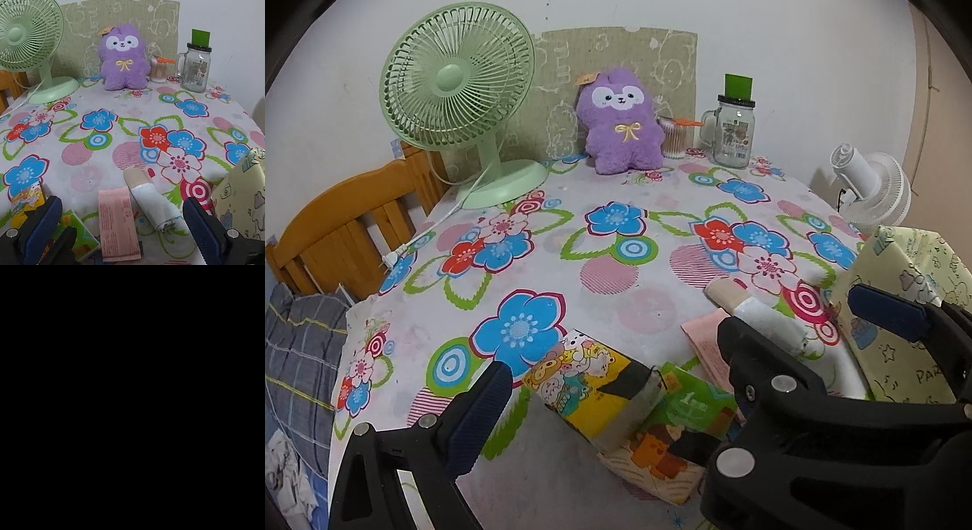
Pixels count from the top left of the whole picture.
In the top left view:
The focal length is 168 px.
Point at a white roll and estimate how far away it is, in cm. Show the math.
Location: (151, 200)
Edges: (142, 211), (164, 196)
Span in the image = sqrt((164 - 142)**2 + (211 - 196)**2) = 27 px
Actual span ~ 3.0 cm
Distance from the camera = focal length * actual span / span in the image = 168 * 3.0 / 27 = 18.7 cm
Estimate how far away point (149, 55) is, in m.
0.49
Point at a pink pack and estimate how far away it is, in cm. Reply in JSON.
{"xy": [118, 228], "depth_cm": 16.7}
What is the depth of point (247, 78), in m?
0.50
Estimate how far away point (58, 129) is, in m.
0.32
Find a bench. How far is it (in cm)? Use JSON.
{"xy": [96, 181], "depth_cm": 22.4}
